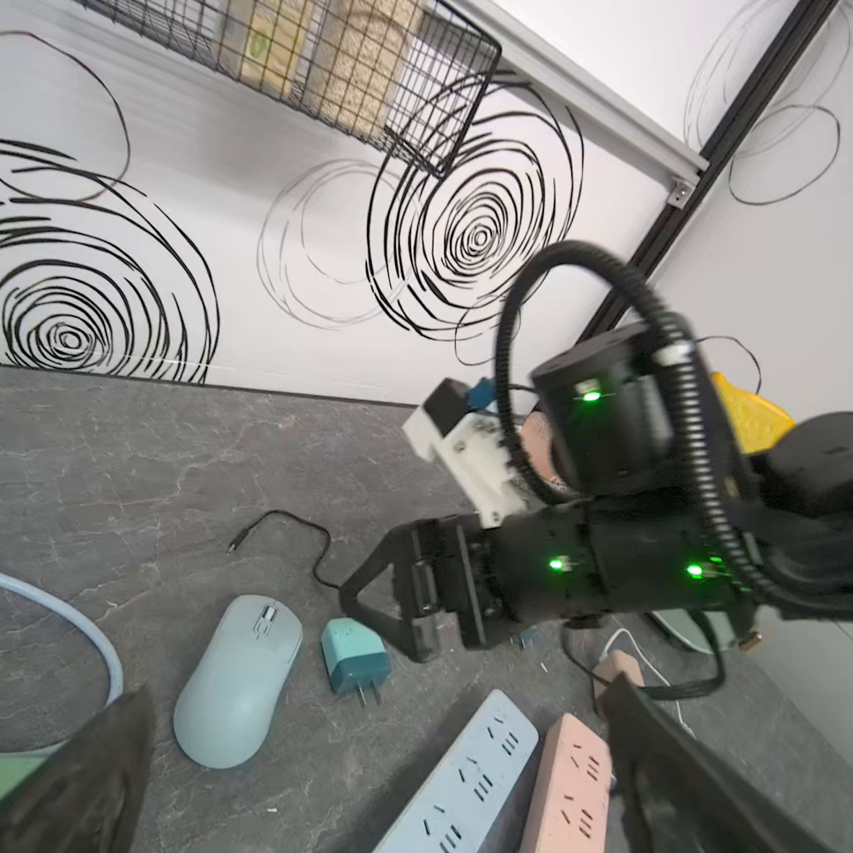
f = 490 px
(1) Which half of the picture would contain the pale blue wireless mouse, right or left, after a flip that keeps the top and bottom edges where they are?
Solution: right
(2) To tow the pale blue wireless mouse toward the nearer side edge of the picture, do you pull it left?
Solution: yes
